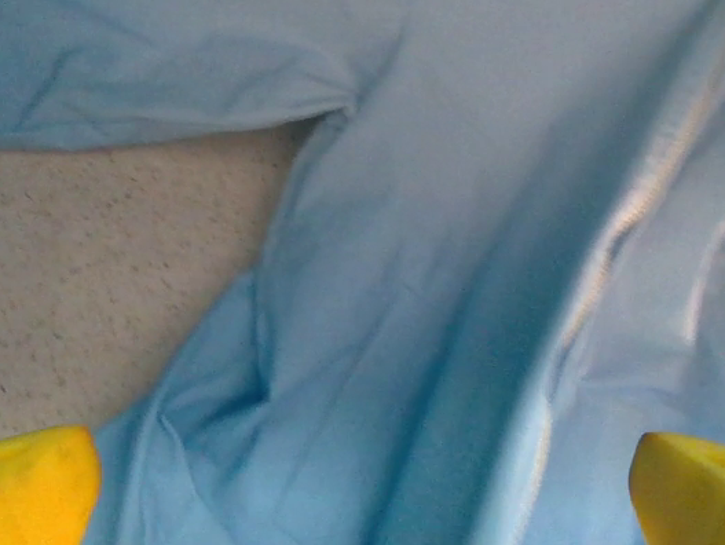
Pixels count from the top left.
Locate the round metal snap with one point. No round metal snap in view, so I can't say.
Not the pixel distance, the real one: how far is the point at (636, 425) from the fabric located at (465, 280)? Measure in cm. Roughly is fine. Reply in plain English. Just about 15 centimetres.
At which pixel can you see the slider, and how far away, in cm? I can't tell, because I don't see any slider.
